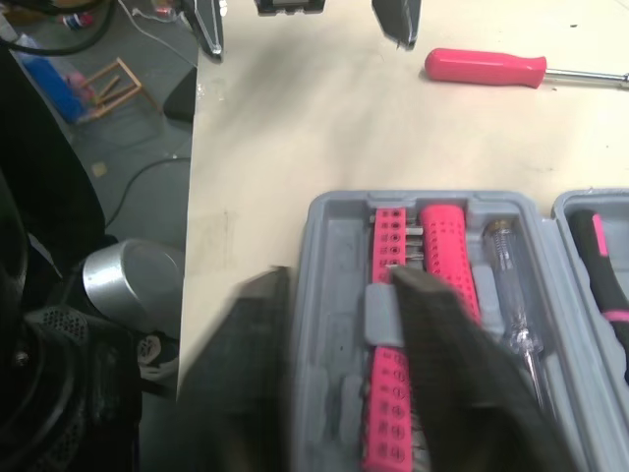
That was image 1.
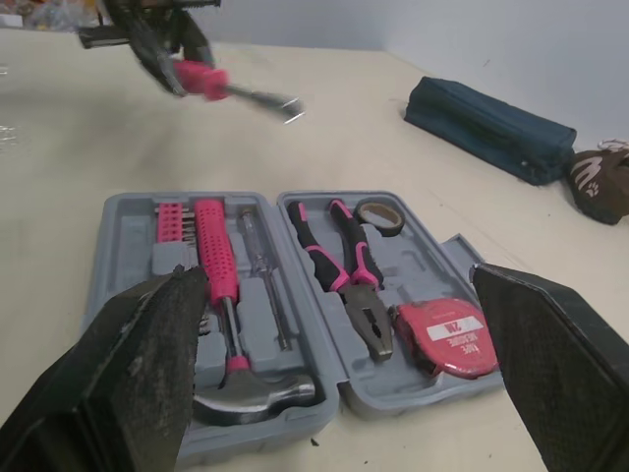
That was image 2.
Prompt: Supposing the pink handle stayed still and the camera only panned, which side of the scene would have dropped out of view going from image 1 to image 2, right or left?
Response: left

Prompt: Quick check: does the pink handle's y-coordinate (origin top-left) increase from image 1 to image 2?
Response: yes

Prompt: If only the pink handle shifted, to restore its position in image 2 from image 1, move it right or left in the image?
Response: left

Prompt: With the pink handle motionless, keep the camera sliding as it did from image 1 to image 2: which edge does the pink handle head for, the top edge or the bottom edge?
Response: the bottom edge

